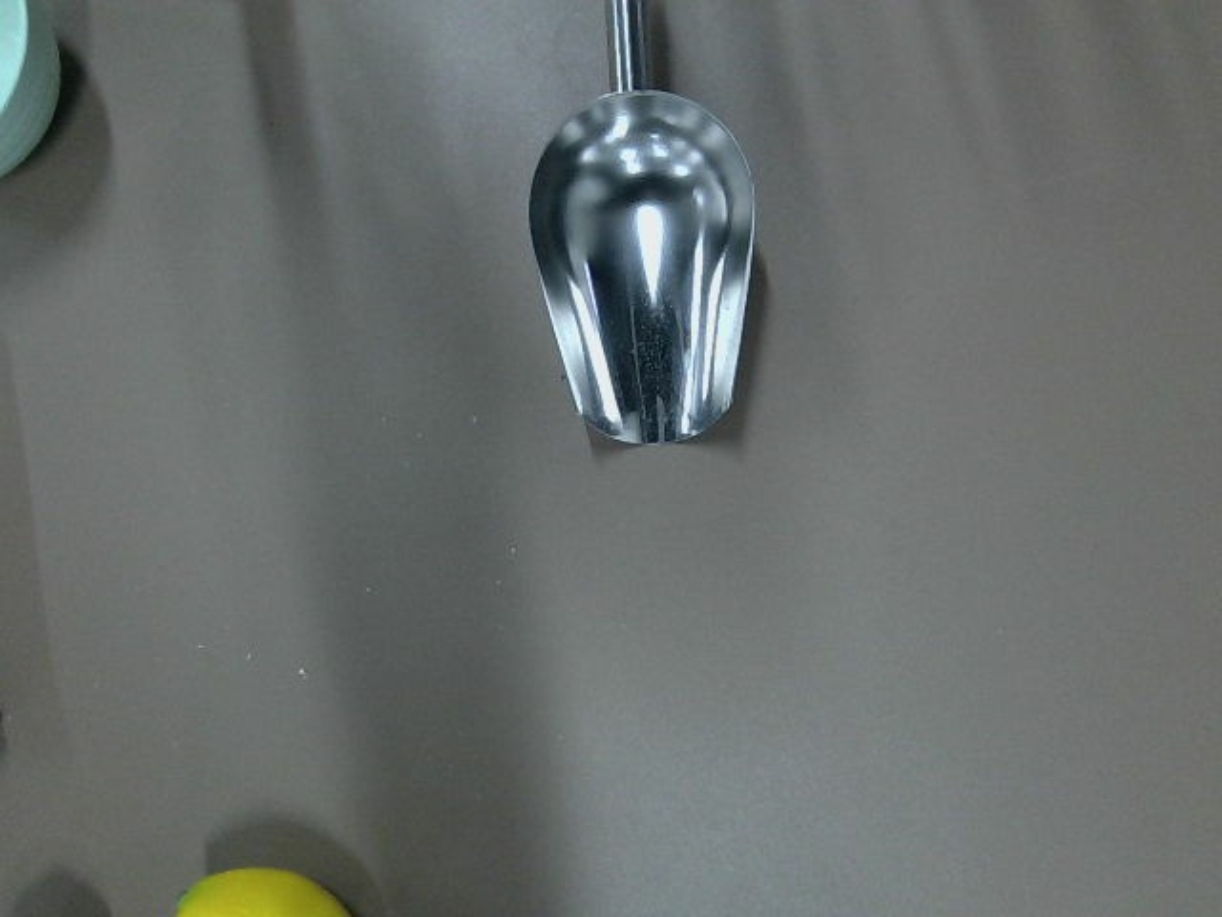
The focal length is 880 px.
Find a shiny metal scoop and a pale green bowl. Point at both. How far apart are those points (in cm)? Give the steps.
Shiny metal scoop: pixel (642, 195), depth ≈ 37.6 cm
Pale green bowl: pixel (27, 39), depth ≈ 39.3 cm
Offset across the image ≈ 28.5 cm
Depth offset = 39.3 − 37.6 = 1.7 cm
Straight-line distance = √(offset across the image² + depth offset²) = √(28.5² + 1.7²) = 28.6 cm
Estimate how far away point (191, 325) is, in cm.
42.9
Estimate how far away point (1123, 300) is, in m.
0.39
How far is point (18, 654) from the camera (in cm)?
42.5
